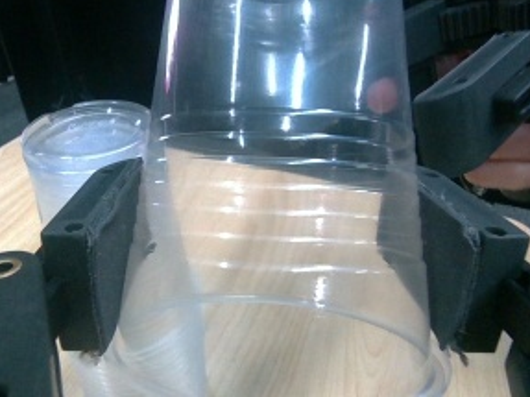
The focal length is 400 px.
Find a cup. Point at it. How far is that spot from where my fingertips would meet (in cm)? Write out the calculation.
Where the fingertips would meet: pixel (261, 202), depth: about 11.4 cm
Cup: pixel (87, 135), depth: about 14.5 cm
Forward = object depth - fingertip depth = 14.5 - 11.4 = 3.1 cm
Right of the fingertips: about -6.0 cm
Down from the fingertips: about -2.2 cm
Total distance = sqrt(forward^2 + right^2 + down^2) = sqrt(3.1^2 + (-6.0)^2 + (-2.2)^2) = 7.1 cm
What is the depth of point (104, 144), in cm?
14.0
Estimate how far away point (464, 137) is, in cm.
8.1
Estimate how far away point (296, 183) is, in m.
0.08
